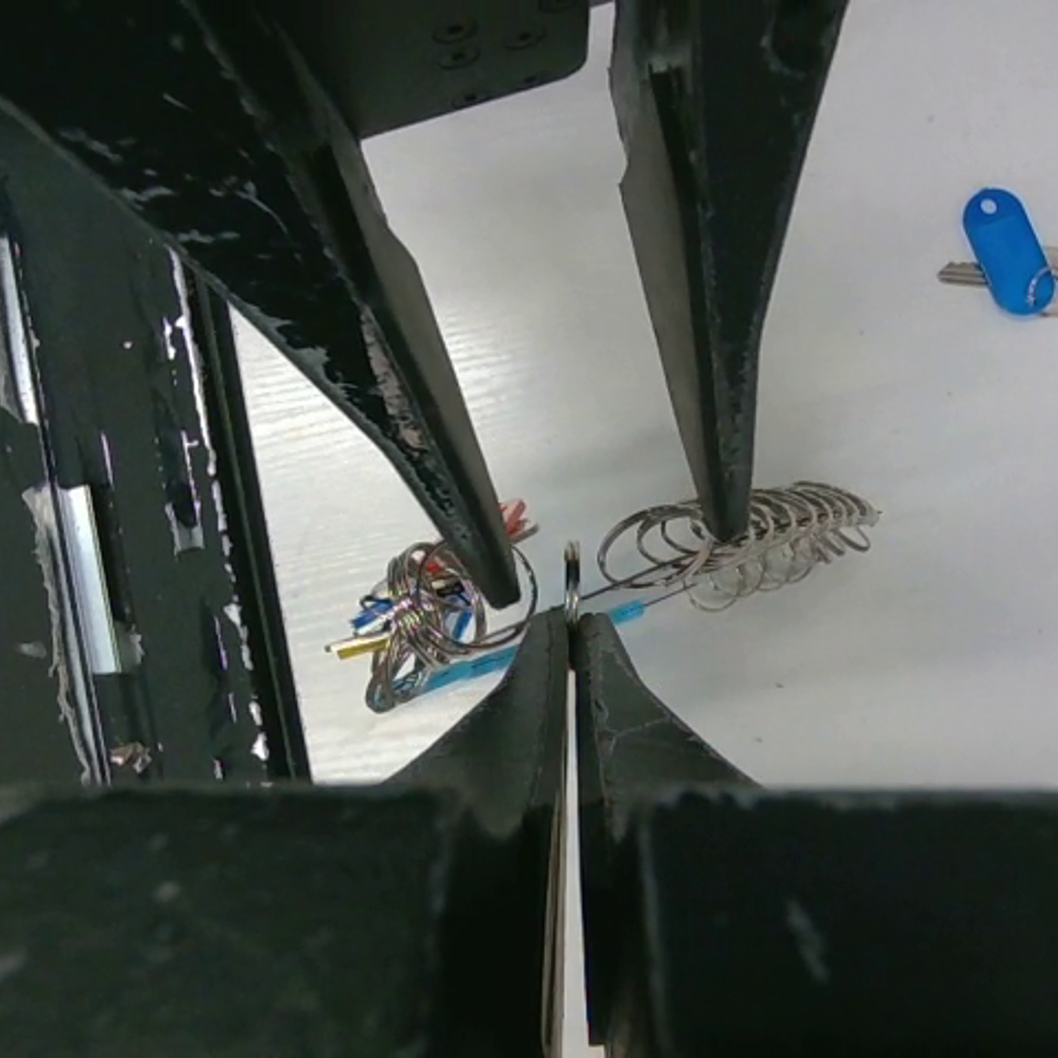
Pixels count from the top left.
In terms of width, is the blue tag larger than 4.2cm? Write 1 for yes and 0 for no.
0
Does the blue tag have to move left or right to be centred horizontally in the picture?
left
